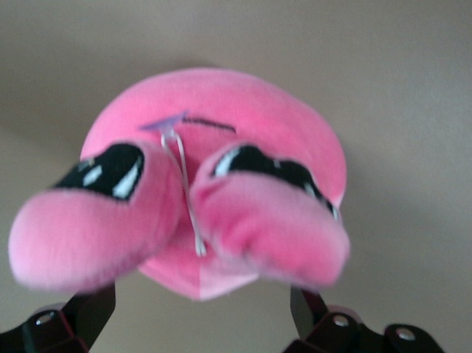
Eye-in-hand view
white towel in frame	no
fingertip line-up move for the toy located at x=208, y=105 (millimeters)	2 right / 92 up
